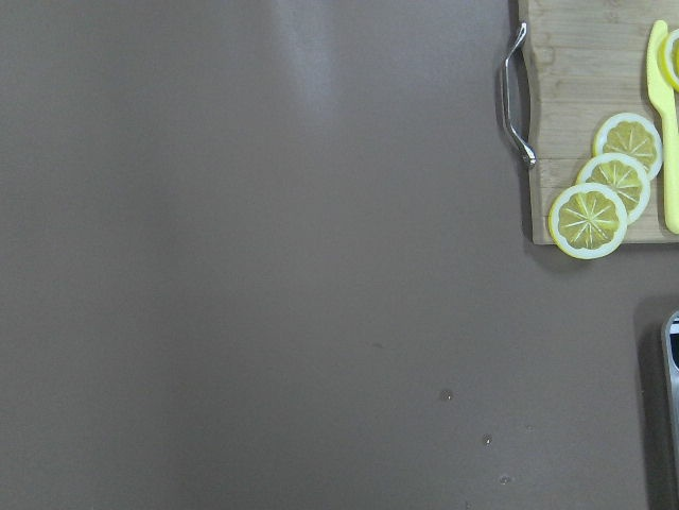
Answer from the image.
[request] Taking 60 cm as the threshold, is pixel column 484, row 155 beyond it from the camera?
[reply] No.
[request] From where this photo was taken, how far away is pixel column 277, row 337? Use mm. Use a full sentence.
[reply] Pixel column 277, row 337 lies at roughly 361 mm from the camera.
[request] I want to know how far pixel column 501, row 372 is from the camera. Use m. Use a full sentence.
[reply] Pixel column 501, row 372 sits 0.378 m from the camera.
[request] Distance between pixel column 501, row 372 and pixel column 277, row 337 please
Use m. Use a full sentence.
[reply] From pixel column 501, row 372 to pixel column 277, row 337 it is 0.173 m.
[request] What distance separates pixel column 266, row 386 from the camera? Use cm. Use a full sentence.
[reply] Pixel column 266, row 386 sits 35.8 cm from the camera.
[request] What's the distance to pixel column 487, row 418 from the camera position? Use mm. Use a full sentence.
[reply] Pixel column 487, row 418 is at a depth of 374 mm.
